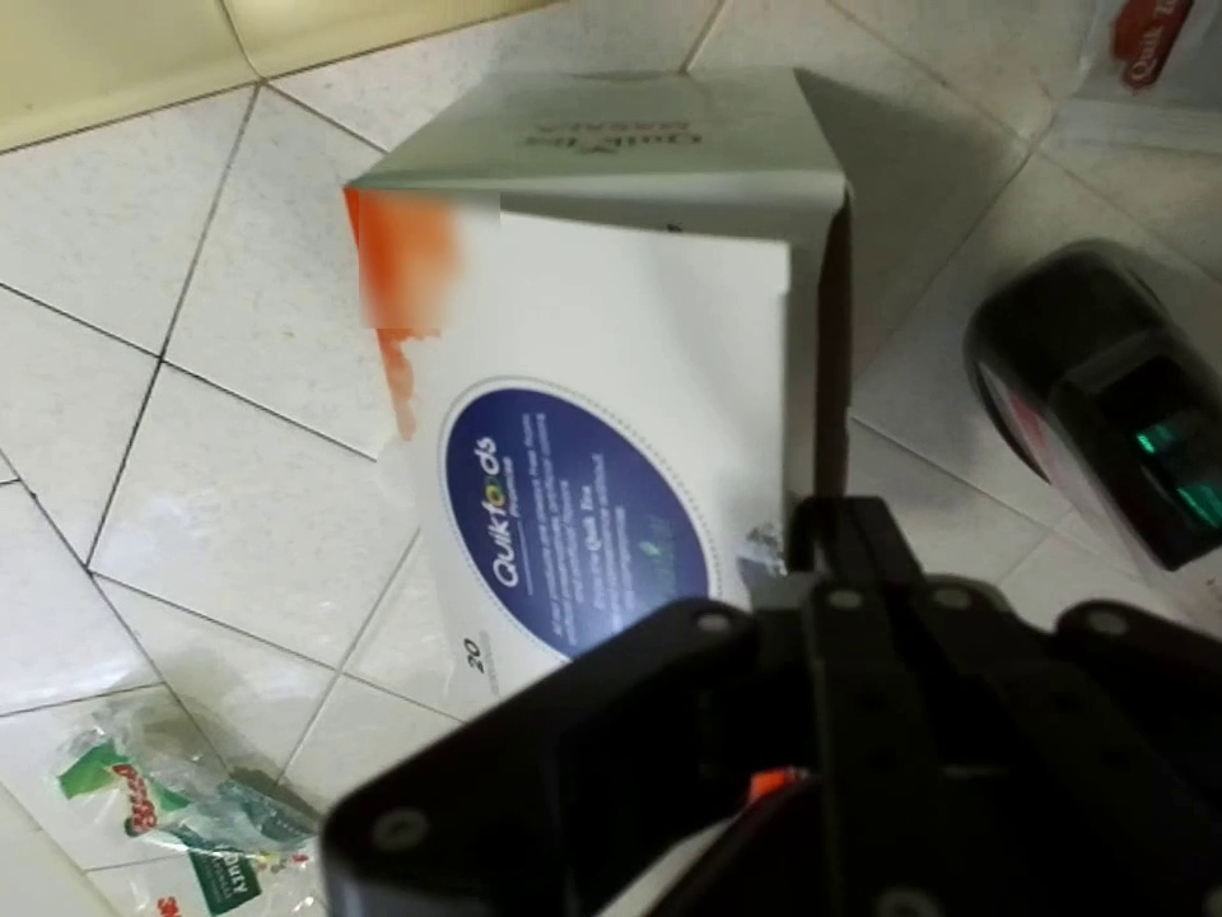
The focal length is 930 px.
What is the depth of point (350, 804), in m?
0.09
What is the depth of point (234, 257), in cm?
31.4
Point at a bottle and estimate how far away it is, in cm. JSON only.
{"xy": [1172, 433], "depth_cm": 24.3}
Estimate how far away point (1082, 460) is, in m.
0.26
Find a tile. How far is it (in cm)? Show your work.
Position in the image: (245, 498)
Edges: (128, 469), (389, 576)
Size in the image = sqrt((389 - 128)**2 + (576 - 469)**2) = 282 px
Real size ~ 10.5 cm
Distance from the camera = focal length * real size / size in the image = 930 * 10.5 / 282 = 34.6 cm
